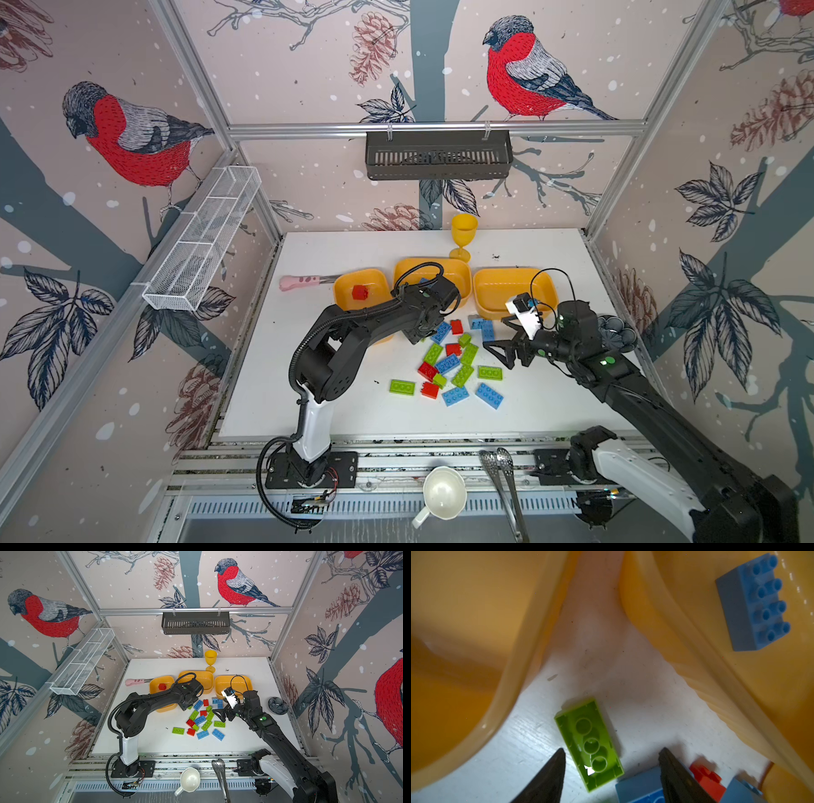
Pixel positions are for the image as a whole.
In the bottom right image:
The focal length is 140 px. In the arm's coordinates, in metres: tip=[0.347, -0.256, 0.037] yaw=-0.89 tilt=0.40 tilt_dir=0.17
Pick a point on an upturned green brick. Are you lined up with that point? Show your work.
Upturned green brick: at (589, 745)
Spot straight below the gripper: (605, 738)
Offset right in the picture ≈ -0.013 m
Offset up in the picture ≈ -0.005 m
Picture right, in the arm's axes = (cos(yaw), sin(yaw)) = (cos(-0.89), sin(-0.89)) = (0.629, -0.777)
Picture up, in the arm's axes = (-sin(yaw), cos(yaw)) = (0.777, 0.629)
Move = offset right · picture right + offset up · picture up = -0.013 · (0.629, -0.777) + (-0.005) · (0.777, 0.629) = (-0.012, 0.007) m
Goal = tip + move = (0.347, -0.256) + (-0.012, 0.007) = (0.335, -0.249) m
Length of the move = √((-0.012)² + 0.007²) = 0.014 m
Lined up (within 0.02 m)? 0.014 < 0.02, so yes
